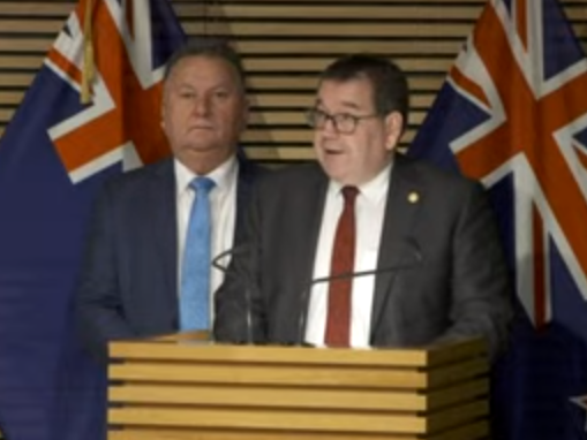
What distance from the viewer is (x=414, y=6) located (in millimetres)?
15289

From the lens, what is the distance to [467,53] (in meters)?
14.6

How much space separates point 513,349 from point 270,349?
169 inches

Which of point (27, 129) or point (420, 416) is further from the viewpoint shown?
point (27, 129)

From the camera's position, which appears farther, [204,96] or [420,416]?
[204,96]

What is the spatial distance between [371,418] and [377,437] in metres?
0.04

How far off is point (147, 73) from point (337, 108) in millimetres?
3035

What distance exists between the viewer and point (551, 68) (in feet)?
47.9

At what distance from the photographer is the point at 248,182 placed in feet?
44.5

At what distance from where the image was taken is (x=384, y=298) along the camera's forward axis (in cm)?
1152

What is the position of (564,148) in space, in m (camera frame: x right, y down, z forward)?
(0.89, -0.24, 14.49)

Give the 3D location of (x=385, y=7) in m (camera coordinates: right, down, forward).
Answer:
(0.32, -0.73, 15.29)

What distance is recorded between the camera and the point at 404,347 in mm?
10633

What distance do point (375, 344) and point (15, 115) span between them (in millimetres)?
3388

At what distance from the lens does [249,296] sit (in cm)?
1170

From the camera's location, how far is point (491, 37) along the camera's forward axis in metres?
14.6

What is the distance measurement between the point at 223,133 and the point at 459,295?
1.90 metres

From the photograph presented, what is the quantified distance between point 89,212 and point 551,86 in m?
1.58

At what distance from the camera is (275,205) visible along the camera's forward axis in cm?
1197

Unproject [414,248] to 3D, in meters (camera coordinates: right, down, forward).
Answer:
(0.32, 0.07, 11.62)

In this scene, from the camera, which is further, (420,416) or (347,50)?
(347,50)
